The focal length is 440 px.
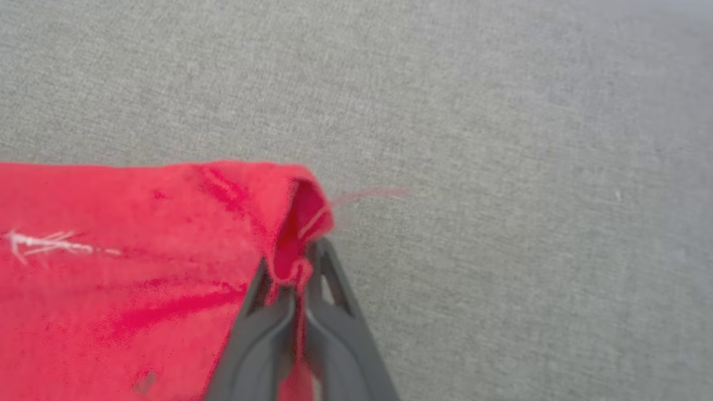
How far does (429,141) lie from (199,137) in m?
0.110

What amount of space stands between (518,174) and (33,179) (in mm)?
219

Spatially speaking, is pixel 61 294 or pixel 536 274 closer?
pixel 61 294

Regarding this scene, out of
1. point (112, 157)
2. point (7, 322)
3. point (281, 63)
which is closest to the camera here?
point (7, 322)

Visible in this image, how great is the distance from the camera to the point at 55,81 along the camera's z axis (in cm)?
20.3

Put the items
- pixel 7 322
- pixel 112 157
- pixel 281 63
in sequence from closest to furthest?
1. pixel 7 322
2. pixel 112 157
3. pixel 281 63

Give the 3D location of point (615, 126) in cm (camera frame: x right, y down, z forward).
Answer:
(12.8, -3.6, 23.6)

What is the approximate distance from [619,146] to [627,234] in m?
0.046

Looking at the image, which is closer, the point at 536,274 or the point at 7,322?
the point at 7,322

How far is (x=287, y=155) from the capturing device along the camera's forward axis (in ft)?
0.670

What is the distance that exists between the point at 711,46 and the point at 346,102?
0.705 ft

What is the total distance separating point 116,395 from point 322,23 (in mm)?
204

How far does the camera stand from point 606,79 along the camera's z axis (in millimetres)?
249

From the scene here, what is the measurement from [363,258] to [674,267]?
140 mm

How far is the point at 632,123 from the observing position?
9.38 inches

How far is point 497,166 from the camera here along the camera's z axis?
0.712 feet

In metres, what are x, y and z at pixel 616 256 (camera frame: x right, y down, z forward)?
(0.114, 0.025, 0.208)

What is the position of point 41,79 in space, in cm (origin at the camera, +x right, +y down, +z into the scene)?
(-15.8, -6.2, 20.3)

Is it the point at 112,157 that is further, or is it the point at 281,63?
the point at 281,63

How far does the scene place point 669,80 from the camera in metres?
0.255

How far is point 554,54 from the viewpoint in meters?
0.251

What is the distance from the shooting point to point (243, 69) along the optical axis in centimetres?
22.1

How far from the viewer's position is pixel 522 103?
0.234 m
